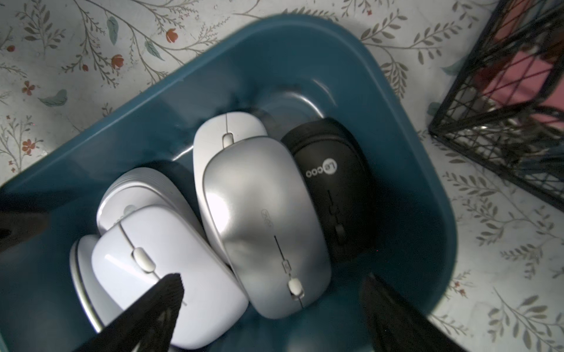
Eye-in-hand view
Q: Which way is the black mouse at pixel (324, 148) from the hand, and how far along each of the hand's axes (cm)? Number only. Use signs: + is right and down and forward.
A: [+3.2, -4.4, +5.8]
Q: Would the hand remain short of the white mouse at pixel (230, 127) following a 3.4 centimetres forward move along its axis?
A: yes
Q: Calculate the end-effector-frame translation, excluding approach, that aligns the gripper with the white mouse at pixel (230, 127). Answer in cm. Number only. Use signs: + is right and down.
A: [-3.0, -5.3]
